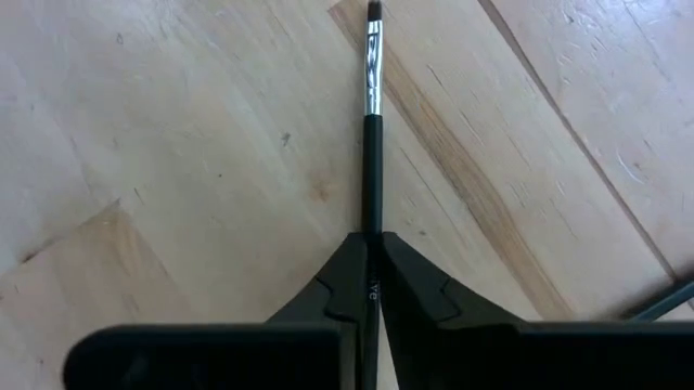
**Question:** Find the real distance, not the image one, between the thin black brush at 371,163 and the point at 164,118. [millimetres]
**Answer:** 64 mm

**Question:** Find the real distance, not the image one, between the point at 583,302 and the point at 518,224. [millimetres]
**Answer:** 33 mm

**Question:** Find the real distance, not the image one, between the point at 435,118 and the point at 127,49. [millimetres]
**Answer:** 97 mm

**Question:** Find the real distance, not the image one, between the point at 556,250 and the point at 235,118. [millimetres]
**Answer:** 110 mm

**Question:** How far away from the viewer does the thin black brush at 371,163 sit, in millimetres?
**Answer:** 106 mm

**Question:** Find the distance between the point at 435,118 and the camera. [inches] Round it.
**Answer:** 4 in

